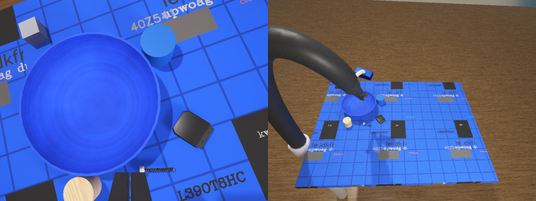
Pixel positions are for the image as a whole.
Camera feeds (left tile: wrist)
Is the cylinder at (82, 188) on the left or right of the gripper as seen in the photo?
left
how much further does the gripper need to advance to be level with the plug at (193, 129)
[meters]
0.152 meters
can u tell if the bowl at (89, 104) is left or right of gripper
left
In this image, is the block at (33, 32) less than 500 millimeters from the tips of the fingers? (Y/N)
Y
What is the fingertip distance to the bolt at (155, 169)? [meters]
0.166 meters
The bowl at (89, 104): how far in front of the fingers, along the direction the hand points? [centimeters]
18.9 centimeters
